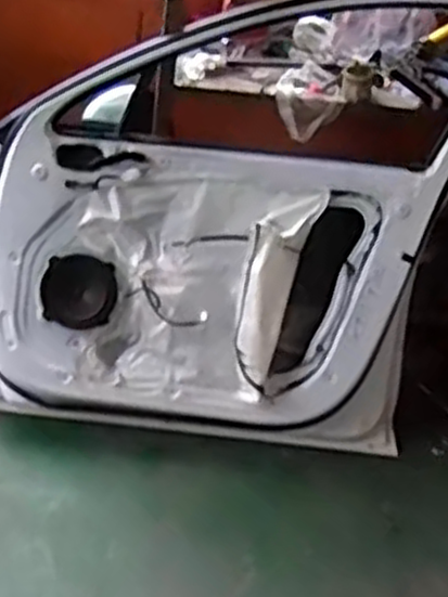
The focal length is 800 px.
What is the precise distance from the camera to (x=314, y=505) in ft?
5.991

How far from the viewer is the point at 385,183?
6.264 feet

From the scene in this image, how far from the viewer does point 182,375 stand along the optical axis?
1.889m

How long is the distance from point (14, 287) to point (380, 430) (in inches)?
38.09

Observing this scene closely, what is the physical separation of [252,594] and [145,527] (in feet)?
0.893

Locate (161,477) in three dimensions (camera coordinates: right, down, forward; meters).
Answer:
(-0.145, 0.412, 1.840)

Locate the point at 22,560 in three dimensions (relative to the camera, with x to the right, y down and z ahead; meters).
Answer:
(-0.421, 0.548, 1.658)

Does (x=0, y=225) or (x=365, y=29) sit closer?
(x=0, y=225)

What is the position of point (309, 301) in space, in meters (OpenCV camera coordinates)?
(0.200, 0.008, 1.888)

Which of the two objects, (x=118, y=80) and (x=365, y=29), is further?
(x=365, y=29)

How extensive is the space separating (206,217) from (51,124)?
41.4 cm

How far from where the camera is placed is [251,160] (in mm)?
1877

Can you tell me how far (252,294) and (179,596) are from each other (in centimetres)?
67.8

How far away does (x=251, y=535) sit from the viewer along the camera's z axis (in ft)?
5.668

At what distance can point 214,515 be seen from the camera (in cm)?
176.1

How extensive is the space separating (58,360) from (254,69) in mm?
859

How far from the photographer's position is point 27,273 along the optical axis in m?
1.852

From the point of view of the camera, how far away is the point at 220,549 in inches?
66.31

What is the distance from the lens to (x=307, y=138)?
1.881m

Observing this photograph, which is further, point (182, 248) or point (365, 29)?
point (365, 29)

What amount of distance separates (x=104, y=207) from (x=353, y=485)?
881mm
